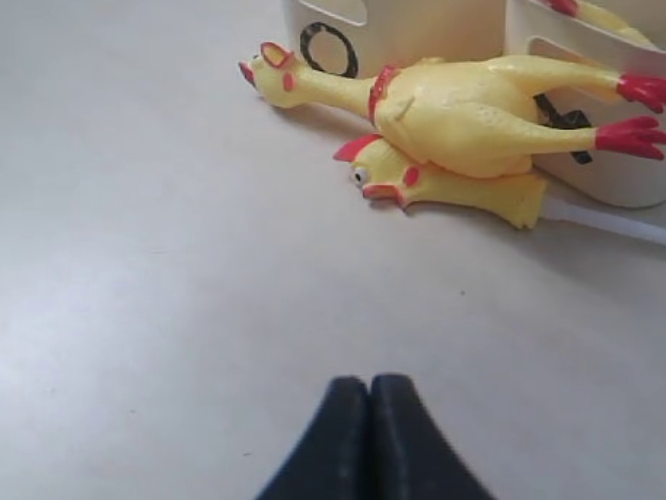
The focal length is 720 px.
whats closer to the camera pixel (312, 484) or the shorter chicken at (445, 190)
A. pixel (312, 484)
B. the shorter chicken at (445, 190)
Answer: A
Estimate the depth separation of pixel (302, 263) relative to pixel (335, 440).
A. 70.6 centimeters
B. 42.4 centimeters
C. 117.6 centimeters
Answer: B
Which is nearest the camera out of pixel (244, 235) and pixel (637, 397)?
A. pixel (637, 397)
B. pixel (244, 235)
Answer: A
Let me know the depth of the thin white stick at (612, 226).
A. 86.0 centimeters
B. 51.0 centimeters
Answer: B
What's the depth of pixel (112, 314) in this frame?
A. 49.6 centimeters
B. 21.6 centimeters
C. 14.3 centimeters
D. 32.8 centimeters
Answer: A
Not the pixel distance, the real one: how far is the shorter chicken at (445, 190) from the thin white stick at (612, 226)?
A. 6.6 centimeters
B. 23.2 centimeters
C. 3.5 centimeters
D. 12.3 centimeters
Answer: D
